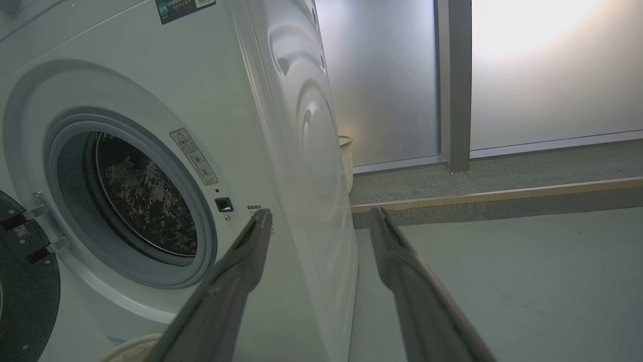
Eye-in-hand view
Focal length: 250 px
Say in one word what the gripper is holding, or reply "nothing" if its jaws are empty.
Nothing

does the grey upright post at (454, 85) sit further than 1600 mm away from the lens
no

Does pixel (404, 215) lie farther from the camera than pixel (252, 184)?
yes

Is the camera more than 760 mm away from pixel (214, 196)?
no

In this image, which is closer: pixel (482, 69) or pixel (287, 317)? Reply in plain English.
Of pixel (482, 69) and pixel (287, 317), nearest the camera position is pixel (287, 317).

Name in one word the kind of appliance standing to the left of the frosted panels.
Washer

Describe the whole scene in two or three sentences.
A white front-loading washing machine with its round door open stands on the left, tilted in the camera's view. Behind it and to the right are frosted panels in a grey frame above a low ledge, with a plain pale floor in front. Two dark gripper fingers reach up from the bottom of the picture with nothing between them.

